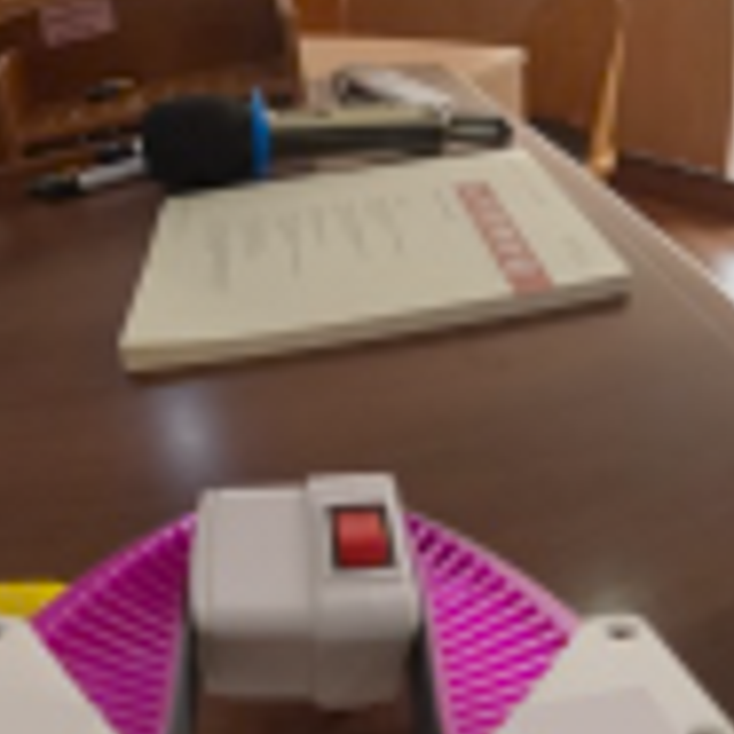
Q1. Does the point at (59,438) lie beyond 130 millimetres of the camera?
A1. Yes.

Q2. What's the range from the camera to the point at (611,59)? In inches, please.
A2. Approximately 66.3 inches.

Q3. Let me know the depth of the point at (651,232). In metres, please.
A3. Approximately 0.382 metres.

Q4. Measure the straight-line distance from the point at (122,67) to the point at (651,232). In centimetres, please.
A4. Approximately 52.8 centimetres.

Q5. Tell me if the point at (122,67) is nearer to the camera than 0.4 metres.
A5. No.

